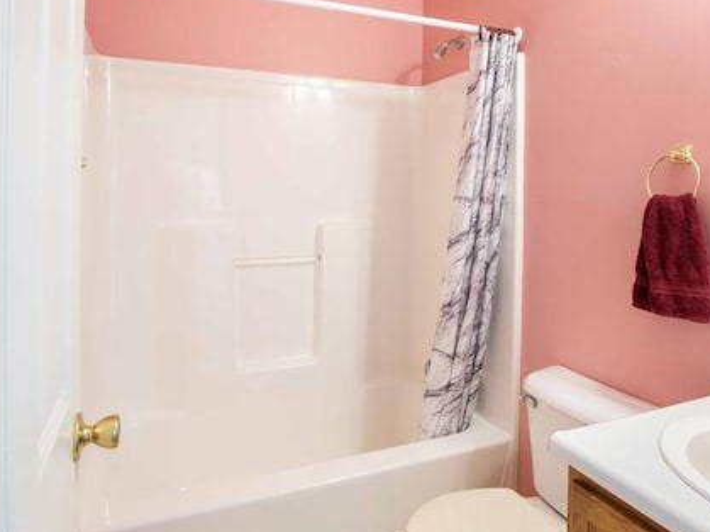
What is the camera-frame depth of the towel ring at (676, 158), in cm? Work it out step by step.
Edges: (645, 174), (701, 174)
Physical size across the view ≈ 14.1 cm
Size in pixels = 701 − 645 = 56 px
Focal length ≈ 540 px
Distance from the camera = focal length × physical size ÷ size in pixels = 540 × 14.1 ÷ 56 = 136.0 cm
